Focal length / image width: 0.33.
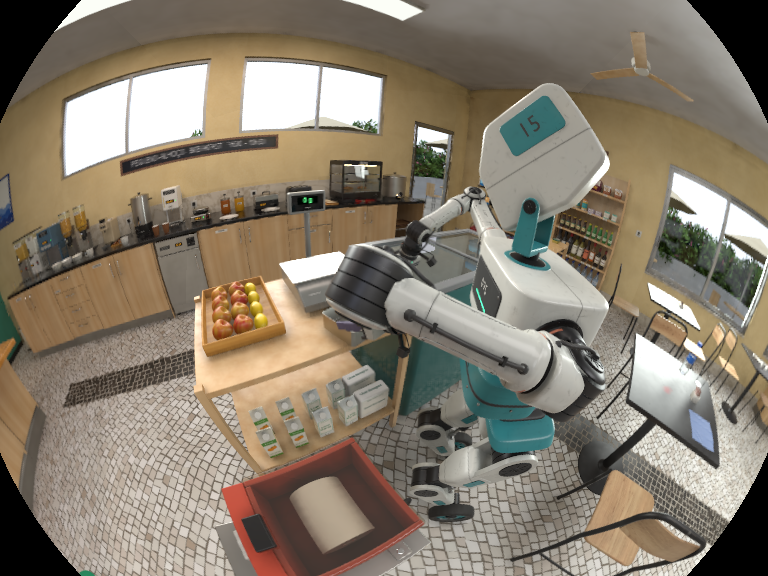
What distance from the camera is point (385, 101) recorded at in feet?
9.68

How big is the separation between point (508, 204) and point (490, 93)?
483.6cm

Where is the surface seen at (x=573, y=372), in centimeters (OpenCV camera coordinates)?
(22.2, 9.9, 22.5)

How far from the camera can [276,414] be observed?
1.11 meters

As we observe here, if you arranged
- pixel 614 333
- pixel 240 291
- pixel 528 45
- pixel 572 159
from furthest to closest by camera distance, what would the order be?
pixel 614 333, pixel 528 45, pixel 240 291, pixel 572 159

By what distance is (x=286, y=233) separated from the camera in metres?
2.38

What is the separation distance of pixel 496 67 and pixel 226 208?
4036mm

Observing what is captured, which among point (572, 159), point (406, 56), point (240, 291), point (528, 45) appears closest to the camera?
point (572, 159)

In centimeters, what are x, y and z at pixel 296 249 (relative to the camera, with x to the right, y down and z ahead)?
(-92.3, -40.6, 252.7)

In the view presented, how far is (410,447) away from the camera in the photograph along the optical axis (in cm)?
119.8

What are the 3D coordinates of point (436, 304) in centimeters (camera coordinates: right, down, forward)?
(5.4, 1.7, 25.6)

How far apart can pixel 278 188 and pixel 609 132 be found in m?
4.67

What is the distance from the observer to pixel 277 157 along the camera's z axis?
2546mm

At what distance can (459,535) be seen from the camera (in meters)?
0.73

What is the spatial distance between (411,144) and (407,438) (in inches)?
153.48

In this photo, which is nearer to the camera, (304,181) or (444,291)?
(444,291)

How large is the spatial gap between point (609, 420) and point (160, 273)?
158.91 inches

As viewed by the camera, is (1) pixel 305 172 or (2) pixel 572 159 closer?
(2) pixel 572 159

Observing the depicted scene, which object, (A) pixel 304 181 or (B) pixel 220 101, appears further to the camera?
(A) pixel 304 181

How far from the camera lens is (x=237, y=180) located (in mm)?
2385

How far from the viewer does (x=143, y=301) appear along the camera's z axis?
5.437 feet

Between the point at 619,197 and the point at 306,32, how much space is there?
14.510 ft

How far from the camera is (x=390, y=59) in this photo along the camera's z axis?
2.62m
